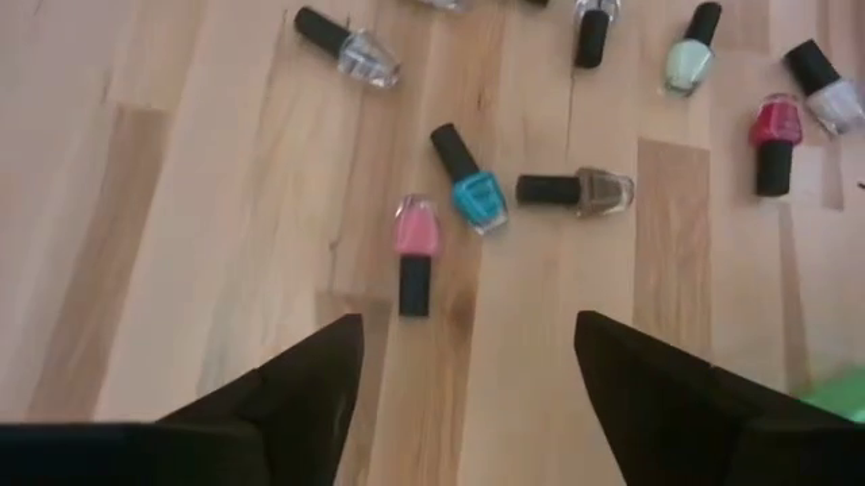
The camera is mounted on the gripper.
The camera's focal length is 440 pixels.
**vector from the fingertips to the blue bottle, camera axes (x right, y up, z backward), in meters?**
(0.013, 0.044, -0.121)

